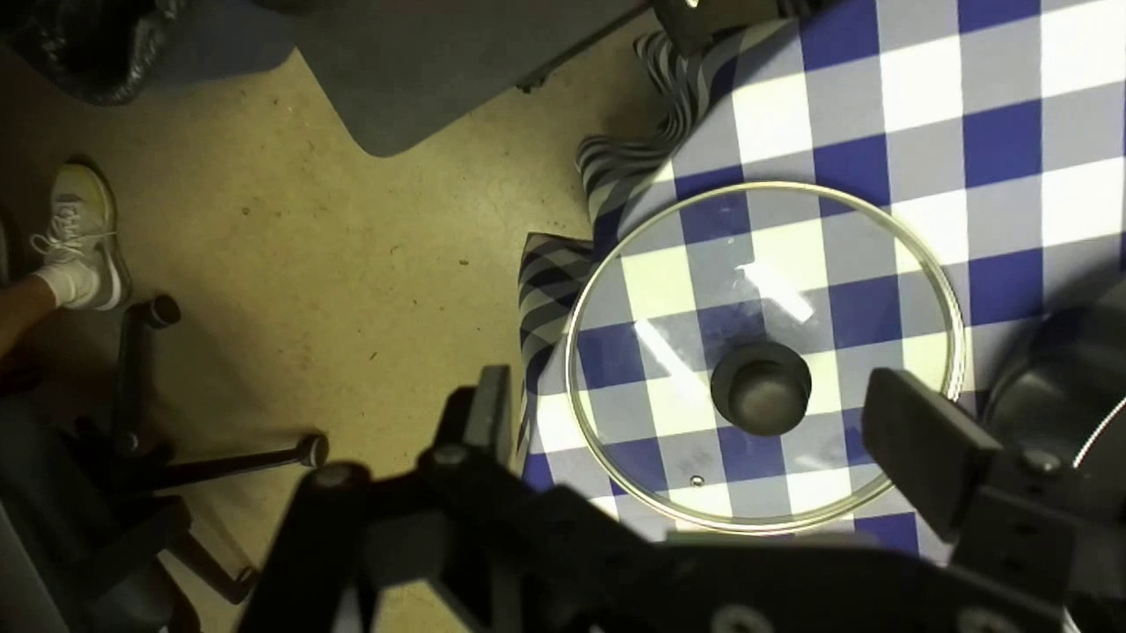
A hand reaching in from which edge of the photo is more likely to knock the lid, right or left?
Right.
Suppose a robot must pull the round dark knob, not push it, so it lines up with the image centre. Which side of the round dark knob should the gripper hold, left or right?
Left.
